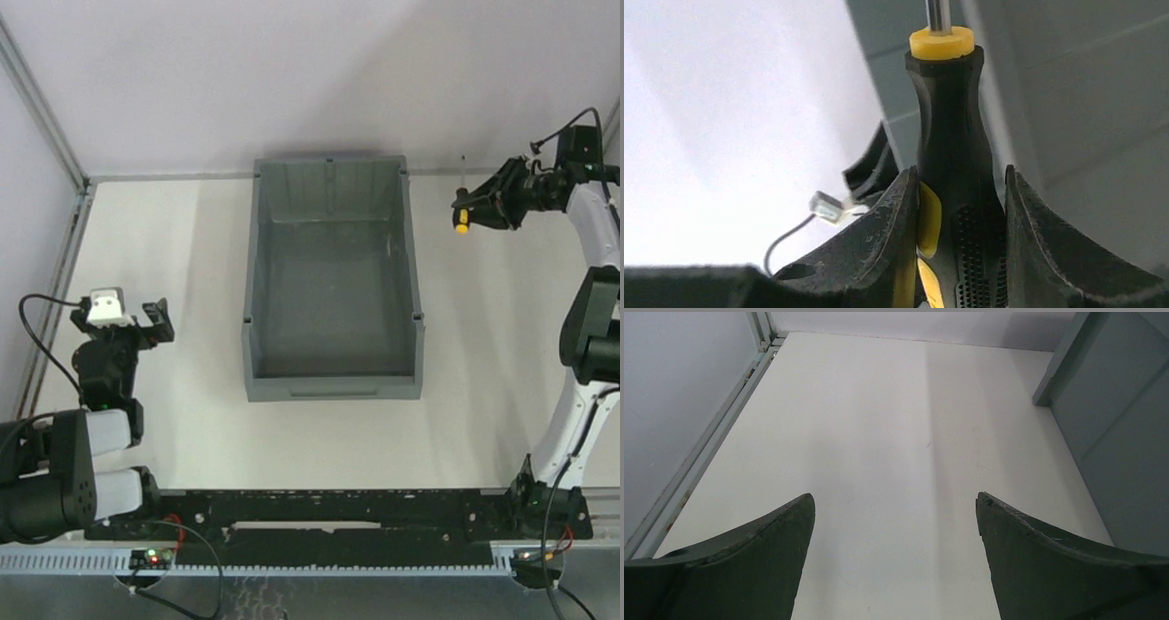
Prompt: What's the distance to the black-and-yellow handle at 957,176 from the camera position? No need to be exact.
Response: The range from the camera to the black-and-yellow handle at 957,176 is 125 millimeters.

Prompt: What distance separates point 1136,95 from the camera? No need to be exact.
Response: From where the picture was taken, point 1136,95 is about 262 millimeters away.

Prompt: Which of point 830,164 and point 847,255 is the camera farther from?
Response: Comparing point 830,164 with point 847,255, the object at greater depth is point 830,164.

